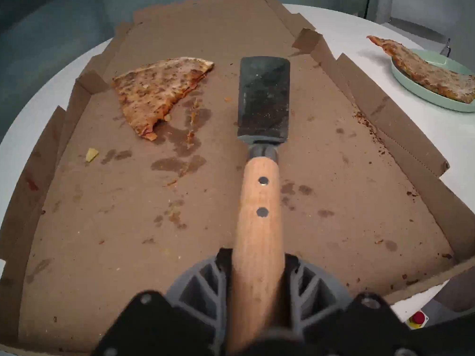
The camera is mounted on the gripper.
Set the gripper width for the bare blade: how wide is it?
About 4.7 centimeters.
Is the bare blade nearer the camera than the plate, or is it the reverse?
The bare blade.
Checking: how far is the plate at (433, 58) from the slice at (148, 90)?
About 52.0 centimeters.
